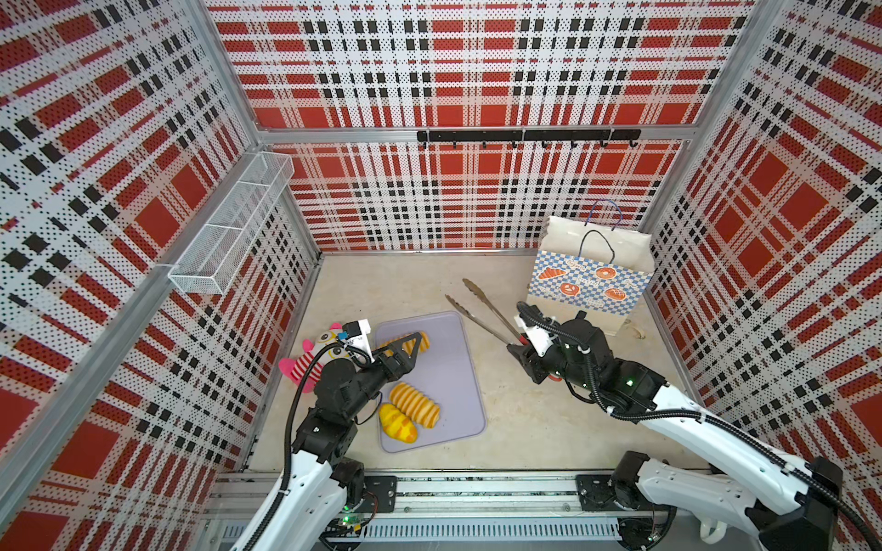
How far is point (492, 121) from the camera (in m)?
0.909
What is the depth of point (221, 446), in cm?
78.3
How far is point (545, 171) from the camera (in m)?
1.040
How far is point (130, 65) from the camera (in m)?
0.580
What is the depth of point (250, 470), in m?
0.794
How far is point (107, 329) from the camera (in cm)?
53.3
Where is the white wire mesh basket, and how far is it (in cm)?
(209, 265), 69.2 cm
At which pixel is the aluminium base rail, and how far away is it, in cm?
(435, 511), 73.9 cm
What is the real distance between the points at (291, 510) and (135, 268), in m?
0.492
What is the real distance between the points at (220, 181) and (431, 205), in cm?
57.8
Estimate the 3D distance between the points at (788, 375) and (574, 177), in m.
0.708
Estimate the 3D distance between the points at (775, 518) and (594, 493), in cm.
37.5
